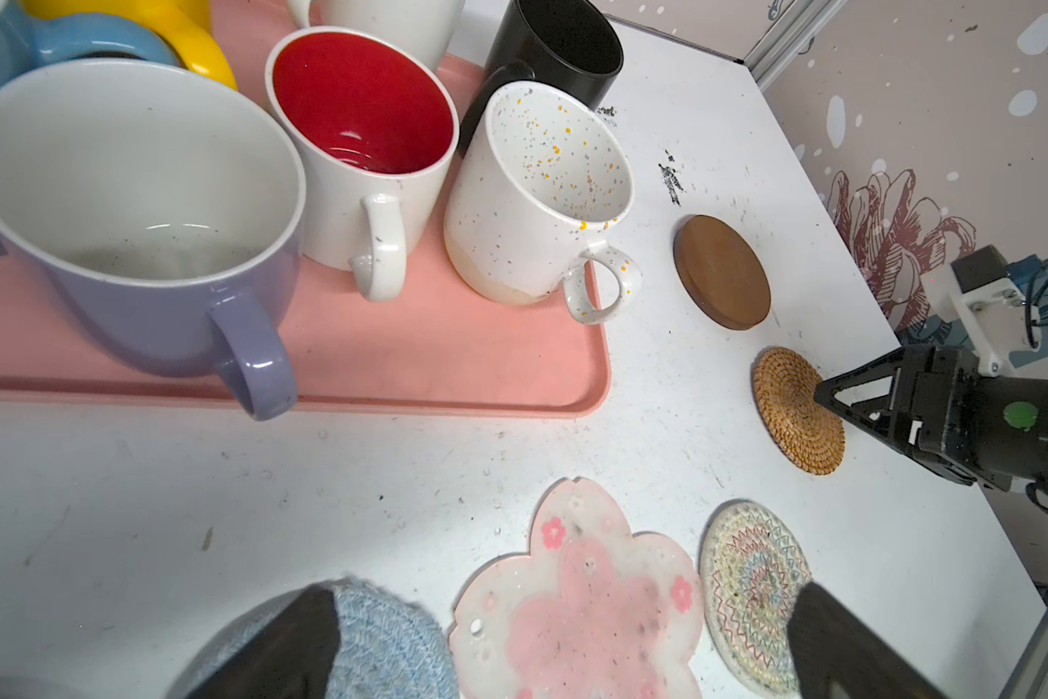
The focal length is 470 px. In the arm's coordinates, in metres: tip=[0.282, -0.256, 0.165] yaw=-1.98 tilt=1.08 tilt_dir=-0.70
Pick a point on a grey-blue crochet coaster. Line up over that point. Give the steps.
Grey-blue crochet coaster: pixel (392, 697)
Spot straight below the gripper: (394, 626)
Gap right in the image ≈ 0.004 m
Gap up in the image ≈ -0.023 m
Image right, in the arm's axes = (cos(yaw), sin(yaw)) = (cos(-1.98), sin(-1.98)) = (-0.398, -0.917)
Image up, in the arm's axes = (-sin(yaw), cos(yaw)) = (0.917, -0.398)
Move = gap right * image right + gap up * image up = 0.004 * (-0.398, -0.917) + (-0.023) * (0.917, -0.398) = (-0.023, 0.005) m
New position = tip + move = (0.282, -0.256) + (-0.023, 0.005) = (0.259, -0.251) m
Distance to move = sqrt((-0.023)^2 + 0.005^2) = 0.024 m
Lined up before moving (within 0.02 m)? 0.024 >= 0.02, so no
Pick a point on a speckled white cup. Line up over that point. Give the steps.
Speckled white cup: pixel (574, 168)
Spot straight below the gripper: (394, 626)
Gap right in the image ≈ 0.056 m
Gap up in the image ≈ 0.230 m
Image right, in the arm's axes = (cos(yaw), sin(yaw)) = (cos(-1.98), sin(-1.98)) = (-0.398, -0.917)
Image up, in the arm's axes = (-sin(yaw), cos(yaw)) = (0.917, -0.398)
Move = gap right * image right + gap up * image up = 0.056 * (-0.398, -0.917) + 0.230 * (0.917, -0.398) = (0.189, -0.143) m
New position = tip + move = (0.282, -0.256) + (0.189, -0.143) = (0.471, -0.399) m
Distance to move = sqrt(0.189^2 + (-0.143)^2) = 0.237 m
Lined up before moving (within 0.02 m)? 0.237 >= 0.02, so no
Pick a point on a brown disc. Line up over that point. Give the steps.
Brown disc: pixel (803, 425)
Spot straight below the gripper: (394, 626)
Gap right in the image ≈ 0.317 m
Gap up in the image ≈ 0.140 m
Image right, in the arm's axes = (cos(yaw), sin(yaw)) = (cos(-1.98), sin(-1.98)) = (-0.398, -0.917)
Image up, in the arm's axes = (-sin(yaw), cos(yaw)) = (0.917, -0.398)
Move = gap right * image right + gap up * image up = 0.317 * (-0.398, -0.917) + 0.140 * (0.917, -0.398) = (0.002, -0.346) m
New position = tip + move = (0.282, -0.256) + (0.002, -0.346) = (0.284, -0.602) m
Distance to move = sqrt(0.002^2 + (-0.346)^2) = 0.346 m
Lined up before moving (within 0.02 m)? 0.346 >= 0.02, so no
